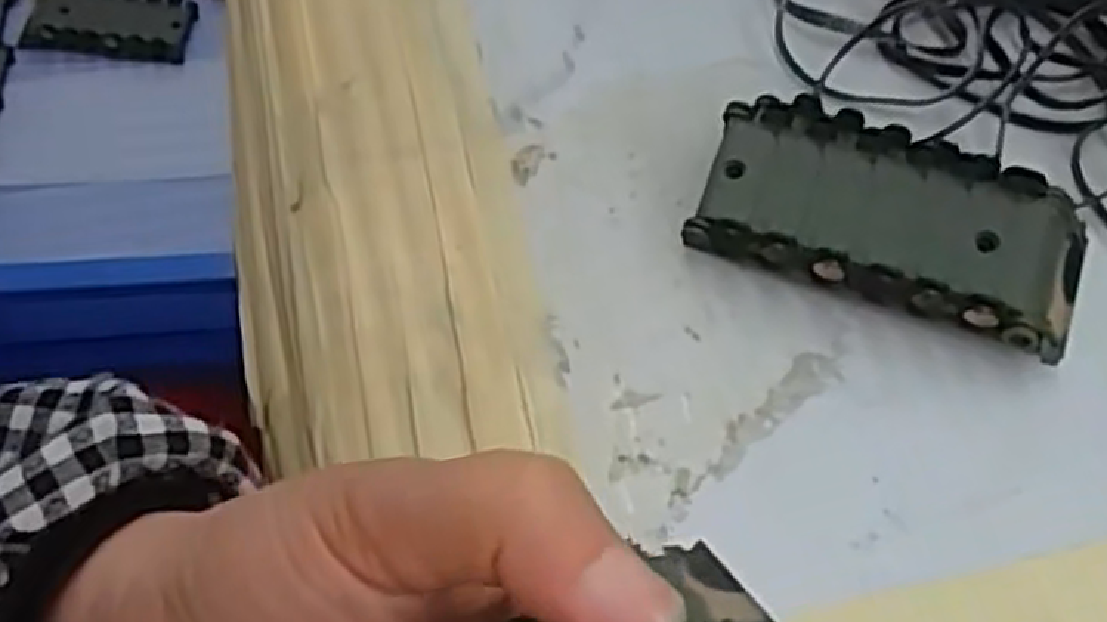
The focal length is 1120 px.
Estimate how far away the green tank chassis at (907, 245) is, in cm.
29.9
